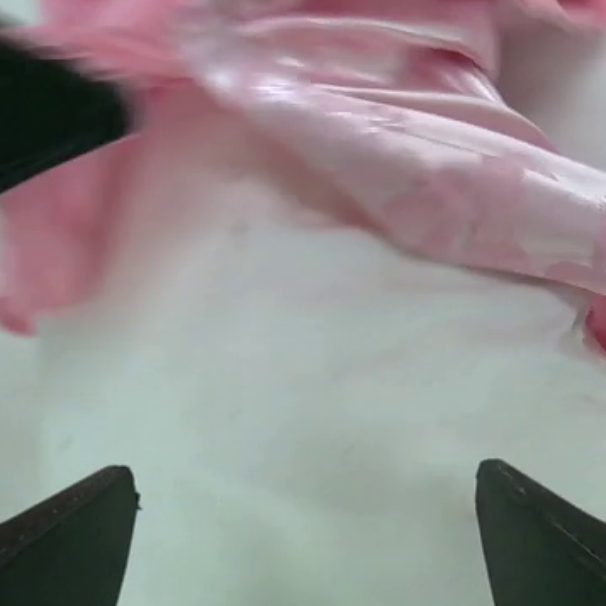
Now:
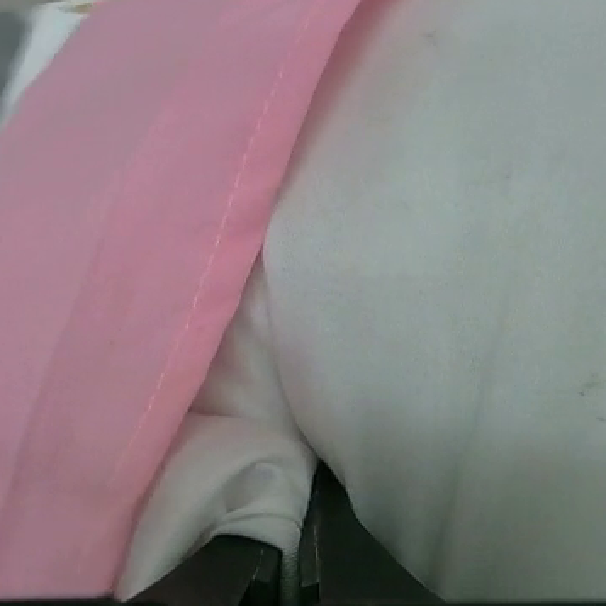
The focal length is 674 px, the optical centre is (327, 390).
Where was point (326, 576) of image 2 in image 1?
on the gripper
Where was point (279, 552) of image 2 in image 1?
on the gripper
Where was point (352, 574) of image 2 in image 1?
on the gripper
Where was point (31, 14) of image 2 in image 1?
out of view
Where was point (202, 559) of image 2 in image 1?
on the gripper
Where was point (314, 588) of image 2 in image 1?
on the gripper
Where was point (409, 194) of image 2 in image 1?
out of view
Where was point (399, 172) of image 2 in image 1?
out of view
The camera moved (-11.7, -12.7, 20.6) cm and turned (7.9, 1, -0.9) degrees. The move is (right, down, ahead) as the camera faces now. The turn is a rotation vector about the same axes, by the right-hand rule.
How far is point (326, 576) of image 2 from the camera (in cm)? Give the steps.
In image 1: it moves with the camera, so can't triangulate
Depth by eye ≈ 8.4 cm
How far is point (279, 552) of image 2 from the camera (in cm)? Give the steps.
In image 1: it moves with the camera, so can't triangulate
Depth by eye ≈ 9.6 cm
